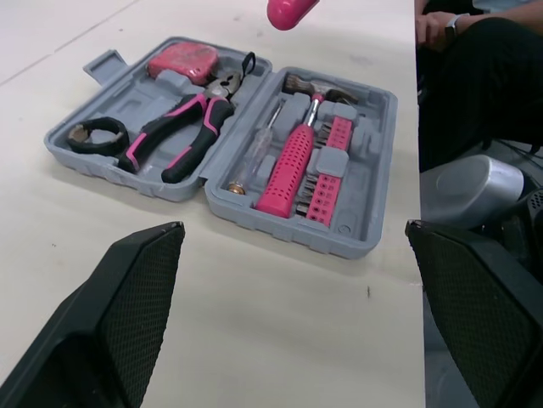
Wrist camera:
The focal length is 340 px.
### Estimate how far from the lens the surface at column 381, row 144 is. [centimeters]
Roughly 27.9 centimeters.

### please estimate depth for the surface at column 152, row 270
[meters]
Roughly 0.077 meters.

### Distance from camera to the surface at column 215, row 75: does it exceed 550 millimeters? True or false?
False

